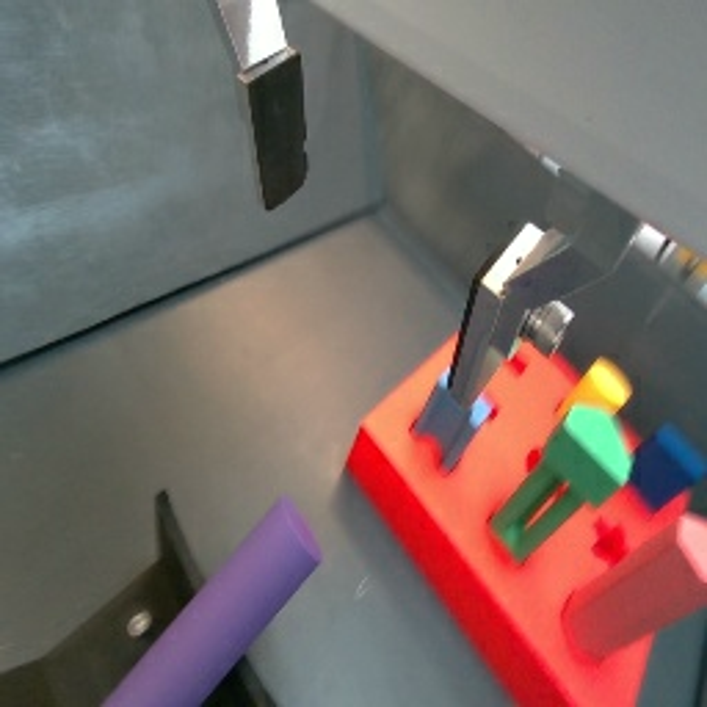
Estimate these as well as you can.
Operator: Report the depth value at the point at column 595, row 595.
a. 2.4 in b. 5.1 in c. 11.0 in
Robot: c
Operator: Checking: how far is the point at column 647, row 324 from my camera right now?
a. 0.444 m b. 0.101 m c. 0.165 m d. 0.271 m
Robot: a
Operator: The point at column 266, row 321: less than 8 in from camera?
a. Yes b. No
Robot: b
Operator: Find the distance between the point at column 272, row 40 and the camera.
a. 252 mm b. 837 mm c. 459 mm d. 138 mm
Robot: d
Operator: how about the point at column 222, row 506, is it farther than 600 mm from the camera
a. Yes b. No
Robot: b
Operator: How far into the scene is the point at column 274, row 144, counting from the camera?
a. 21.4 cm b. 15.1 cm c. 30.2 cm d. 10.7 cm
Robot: b
